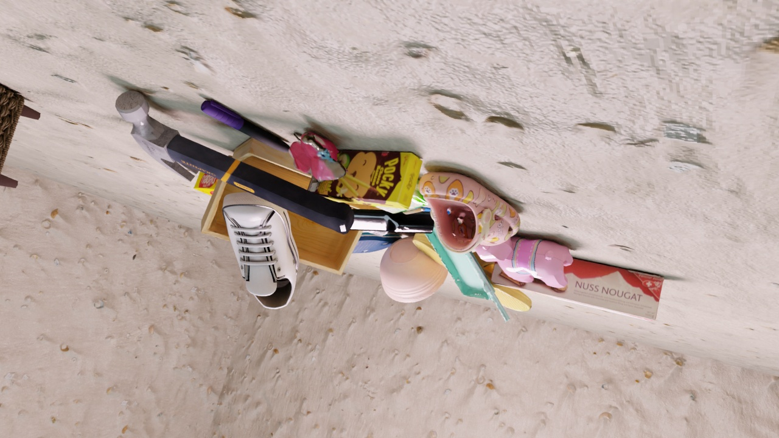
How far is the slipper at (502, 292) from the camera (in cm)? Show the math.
Edges: (417, 234), (530, 309)
Physical size across the view ~ 26.2 cm
Apparent size = sqrt((530 - 417)**2 + (309 - 234)**2) = 136 px
Focal length ~ 560 px
Distance = focal length * physical size / apparent size = 560 * 26.2 / 136 = 107.9 cm
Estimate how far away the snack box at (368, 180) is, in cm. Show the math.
Edges: (318, 182), (412, 198)
Physical size across the view ~ 11.4 cm
Apparent size = sqrt((412 - 318)**2 + (198 - 182)**2) = 95 px
Distance = focal length * physical size / apparent size = 560 * 11.4 / 95 = 67.2 cm
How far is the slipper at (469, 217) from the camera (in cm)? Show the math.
Edges: (430, 214), (518, 214)
Physical size across the view ~ 11.2 cm
Apparent size = 518 - 430 = 88 px
Distance = focal length * physical size / apparent size = 560 * 11.2 / 88 = 71.3 cm
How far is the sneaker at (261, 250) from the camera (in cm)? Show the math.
Edges: (248, 192), (279, 308)
Physical size across the view ~ 18.0 cm
Apparent size = sqrt((279 - 248)**2 + (308 - 192)**2) = 120 px
Distance = focal length * physical size / apparent size = 560 * 18.0 / 120 = 84.0 cm
